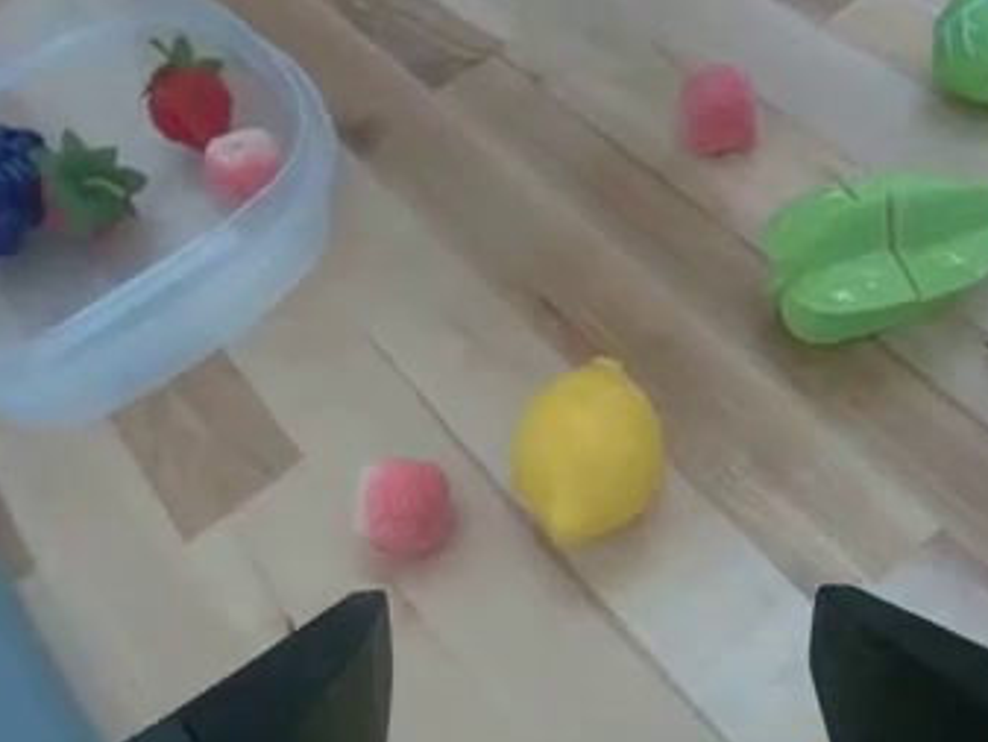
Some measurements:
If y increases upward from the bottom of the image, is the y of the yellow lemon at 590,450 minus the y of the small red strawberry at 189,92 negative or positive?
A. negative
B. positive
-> A. negative
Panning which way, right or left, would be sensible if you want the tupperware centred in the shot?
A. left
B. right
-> A. left
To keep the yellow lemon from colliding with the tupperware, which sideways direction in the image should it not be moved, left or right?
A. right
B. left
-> B. left
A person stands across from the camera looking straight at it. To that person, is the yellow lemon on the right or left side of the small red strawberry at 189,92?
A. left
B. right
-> A. left
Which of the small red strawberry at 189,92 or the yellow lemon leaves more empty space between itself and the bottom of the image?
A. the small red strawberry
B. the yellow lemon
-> A. the small red strawberry
